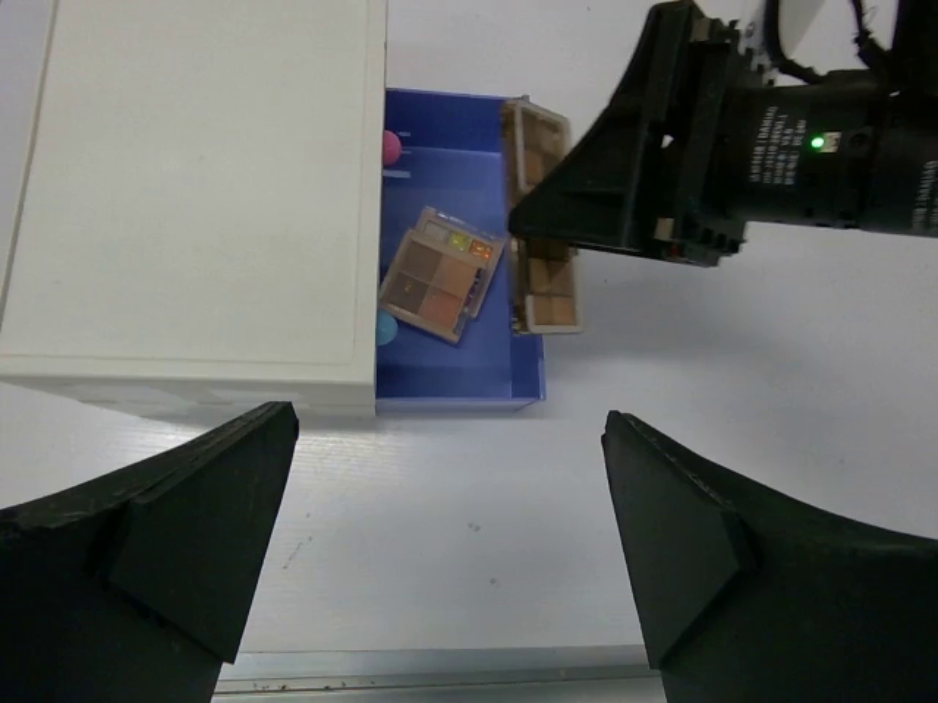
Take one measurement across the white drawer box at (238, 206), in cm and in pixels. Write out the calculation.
True size ~ 16.5 cm
Endpoints: (21, 200), (379, 211)
Size in pixels = sqrt((379 - 21)**2 + (211 - 200)**2) = 358 px
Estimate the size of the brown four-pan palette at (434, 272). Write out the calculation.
True size ~ 7.5 cm
Endpoints: (395, 254), (484, 296)
Size in pixels = sqrt((484 - 395)**2 + (296 - 254)**2) = 98 px
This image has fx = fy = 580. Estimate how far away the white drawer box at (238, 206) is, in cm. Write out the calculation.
Distance = focal length * true size / size in pixels = 580 * 16.5 / 358 = 26.7 cm
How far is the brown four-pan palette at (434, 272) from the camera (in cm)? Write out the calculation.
Distance = focal length * true size / size in pixels = 580 * 7.5 / 98 = 44.4 cm
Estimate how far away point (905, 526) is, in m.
0.466
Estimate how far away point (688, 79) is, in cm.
23.6
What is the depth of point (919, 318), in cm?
51.3
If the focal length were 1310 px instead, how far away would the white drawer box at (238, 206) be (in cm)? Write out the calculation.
Distance = focal length * true size / size in pixels = 1310 * 16.5 / 358 = 60.4 cm
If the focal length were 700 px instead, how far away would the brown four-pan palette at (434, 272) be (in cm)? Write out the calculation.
Distance = focal length * true size / size in pixels = 700 * 7.5 / 98 = 53.6 cm
